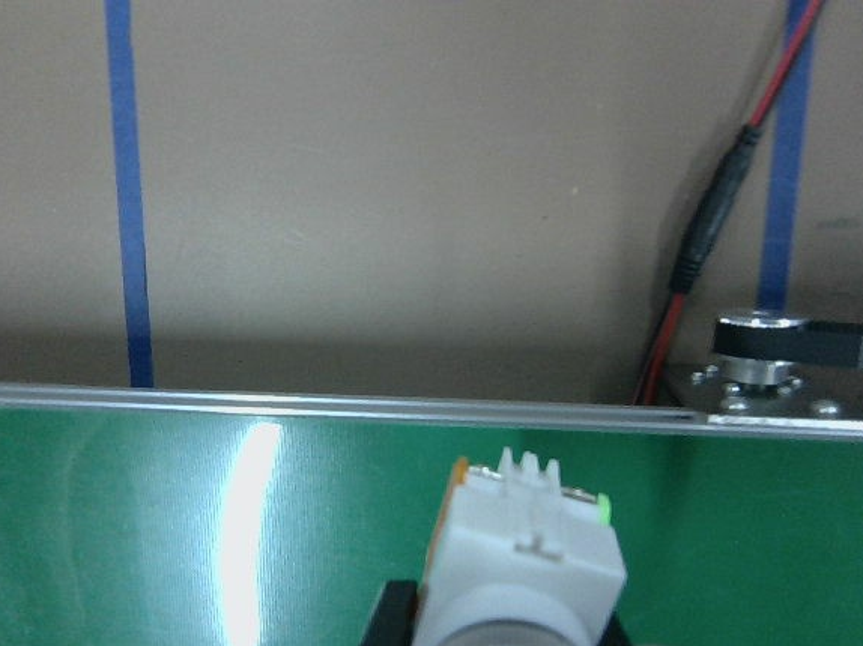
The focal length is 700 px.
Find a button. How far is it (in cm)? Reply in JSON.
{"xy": [526, 577], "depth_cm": 12.8}
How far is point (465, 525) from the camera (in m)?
0.13
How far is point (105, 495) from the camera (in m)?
0.22
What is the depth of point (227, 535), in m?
0.22
